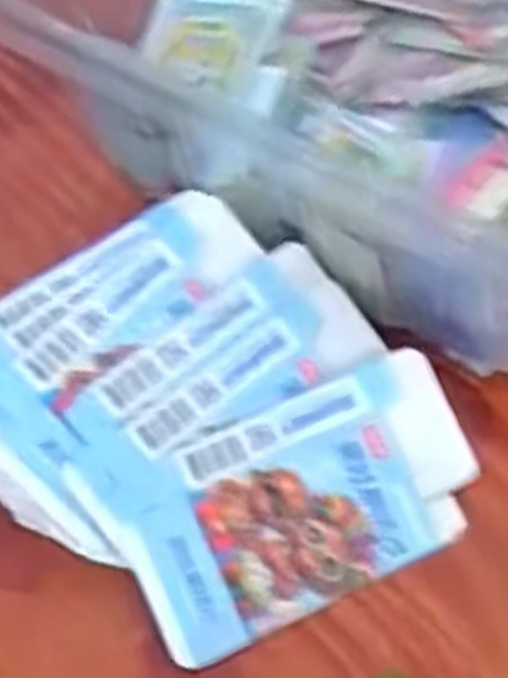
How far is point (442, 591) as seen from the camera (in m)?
0.391

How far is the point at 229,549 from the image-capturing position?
39.9 cm

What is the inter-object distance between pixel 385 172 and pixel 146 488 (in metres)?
0.190

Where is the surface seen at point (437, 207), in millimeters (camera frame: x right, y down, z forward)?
(89, -63, 462)

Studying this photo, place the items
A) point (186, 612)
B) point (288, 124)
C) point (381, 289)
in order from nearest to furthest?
point (186, 612) → point (381, 289) → point (288, 124)

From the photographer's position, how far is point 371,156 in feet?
1.548

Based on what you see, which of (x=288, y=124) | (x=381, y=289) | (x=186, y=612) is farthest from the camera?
(x=288, y=124)

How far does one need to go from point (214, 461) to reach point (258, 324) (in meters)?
0.067

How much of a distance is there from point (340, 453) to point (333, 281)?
0.276ft

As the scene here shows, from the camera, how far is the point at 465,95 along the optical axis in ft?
1.571

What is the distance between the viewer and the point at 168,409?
16.42 inches

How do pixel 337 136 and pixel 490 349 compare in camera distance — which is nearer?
pixel 490 349

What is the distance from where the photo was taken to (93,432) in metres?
0.411

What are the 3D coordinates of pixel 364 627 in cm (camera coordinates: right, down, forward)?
(4.5, 11.7, 38.7)

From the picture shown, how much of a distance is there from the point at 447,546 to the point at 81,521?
0.501 ft

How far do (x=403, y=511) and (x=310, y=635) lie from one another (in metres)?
0.064

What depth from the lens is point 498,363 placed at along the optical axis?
0.428 meters

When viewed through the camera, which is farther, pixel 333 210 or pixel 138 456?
pixel 333 210

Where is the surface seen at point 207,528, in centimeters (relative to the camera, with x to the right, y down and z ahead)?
(-1.9, 7.9, 40.1)

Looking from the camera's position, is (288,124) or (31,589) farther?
(288,124)

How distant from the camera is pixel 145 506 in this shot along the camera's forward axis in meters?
0.403

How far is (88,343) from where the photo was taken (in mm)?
426

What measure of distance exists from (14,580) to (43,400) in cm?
8.0
